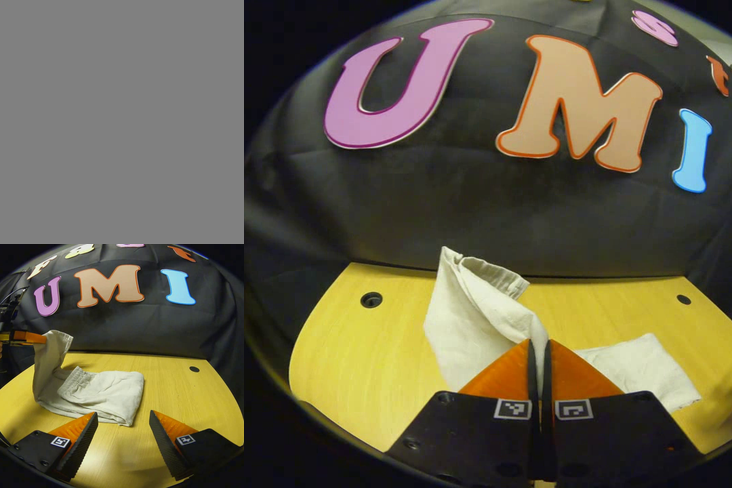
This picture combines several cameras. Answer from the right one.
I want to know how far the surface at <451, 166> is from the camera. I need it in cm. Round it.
Approximately 34 cm.
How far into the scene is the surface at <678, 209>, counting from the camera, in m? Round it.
0.39 m from the camera.
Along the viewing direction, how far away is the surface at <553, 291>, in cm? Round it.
Somewhere near 47 cm.
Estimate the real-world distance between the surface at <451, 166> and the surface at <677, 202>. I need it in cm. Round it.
About 54 cm, straight-line.
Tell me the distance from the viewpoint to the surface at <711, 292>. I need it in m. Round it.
About 0.50 m from the camera.
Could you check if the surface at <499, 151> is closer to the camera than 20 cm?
No.
